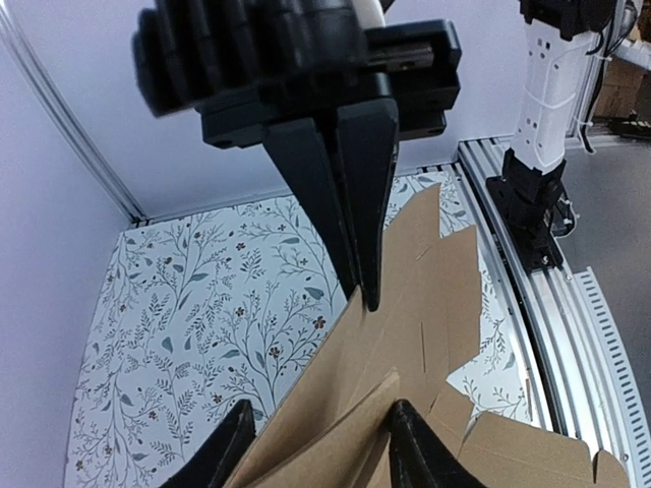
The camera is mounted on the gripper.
[INFO] depth of the spot at pixel x=28, y=344: 39.5cm
[INFO] distance camera to the spot at pixel x=248, y=422: 8.4cm
[INFO] depth to the spot at pixel x=602, y=227: 46.4cm
[INFO] distance camera to the spot at pixel x=141, y=305: 55.6cm
[INFO] farther from lens, the spot at pixel x=79, y=173 or the spot at pixel x=389, y=288: The spot at pixel x=79, y=173
